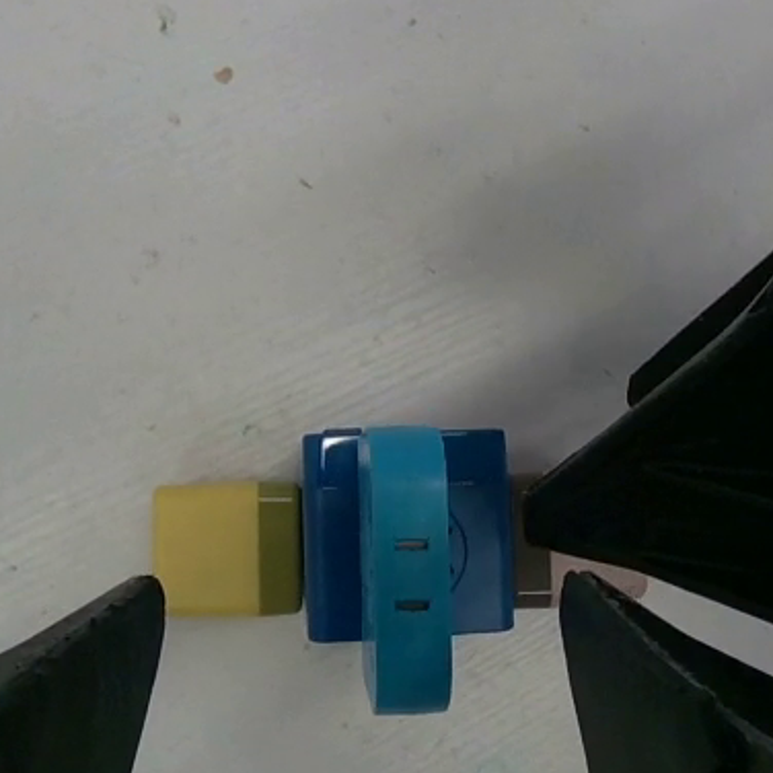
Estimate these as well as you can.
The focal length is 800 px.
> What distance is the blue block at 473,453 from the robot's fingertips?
88 mm
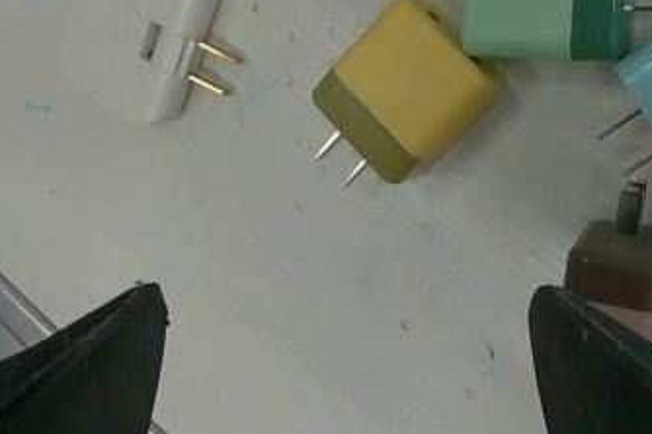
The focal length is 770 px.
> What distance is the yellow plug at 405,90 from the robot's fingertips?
96 mm
